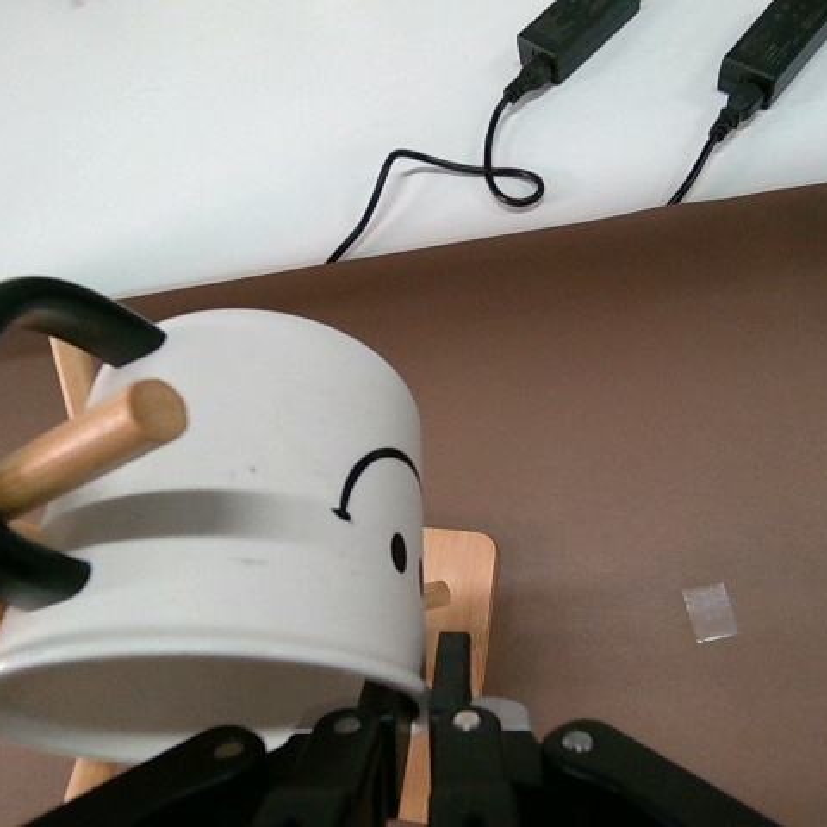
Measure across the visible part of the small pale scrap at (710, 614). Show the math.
Actual size ≈ 3.0 cm
Edges: (702, 586), (718, 639)
Size in pixels = sqrt((718 - 702)^2 + (639 - 586)^2) = 55 px
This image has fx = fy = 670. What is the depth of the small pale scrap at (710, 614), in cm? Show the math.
Depth = focal length * actual size / size in pixels = 670 * 3.0 / 55 = 36.5 cm
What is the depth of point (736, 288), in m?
0.453
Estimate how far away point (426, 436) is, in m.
0.455
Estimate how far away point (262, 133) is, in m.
0.596
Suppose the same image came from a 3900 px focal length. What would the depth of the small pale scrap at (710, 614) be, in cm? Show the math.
Depth = focal length * actual size / size in pixels = 3900 * 3.0 / 55 = 212.7 cm
